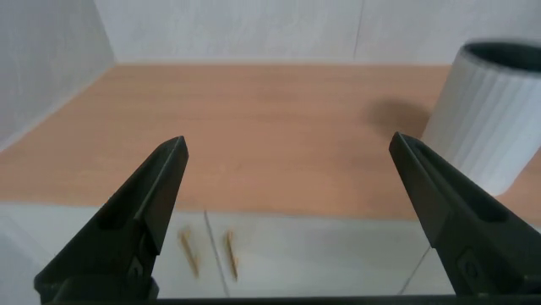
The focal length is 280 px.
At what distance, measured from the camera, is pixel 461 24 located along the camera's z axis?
79.7 centimetres

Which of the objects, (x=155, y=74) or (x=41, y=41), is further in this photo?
(x=155, y=74)

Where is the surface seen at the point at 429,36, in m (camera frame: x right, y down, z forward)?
(0.481, -0.361, 0.822)

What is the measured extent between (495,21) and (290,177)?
2.682ft

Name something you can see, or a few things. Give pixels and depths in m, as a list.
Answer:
- holder (489,110): 0.366 m

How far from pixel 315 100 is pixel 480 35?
0.576 meters

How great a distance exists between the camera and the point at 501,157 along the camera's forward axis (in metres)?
0.393

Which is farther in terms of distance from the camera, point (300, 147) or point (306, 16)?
point (306, 16)

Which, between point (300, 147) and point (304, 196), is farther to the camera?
point (300, 147)

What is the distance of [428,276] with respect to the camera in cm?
59.8

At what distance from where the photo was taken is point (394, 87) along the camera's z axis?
74.3cm

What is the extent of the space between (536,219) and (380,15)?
2.105 ft

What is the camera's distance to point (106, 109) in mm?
672

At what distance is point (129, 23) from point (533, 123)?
999 mm

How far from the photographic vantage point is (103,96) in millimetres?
728

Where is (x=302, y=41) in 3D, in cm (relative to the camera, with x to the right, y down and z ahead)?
(9.7, -35.4, 85.7)

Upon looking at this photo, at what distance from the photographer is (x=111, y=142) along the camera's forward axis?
0.565 meters

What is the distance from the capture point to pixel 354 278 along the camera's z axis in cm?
61.3
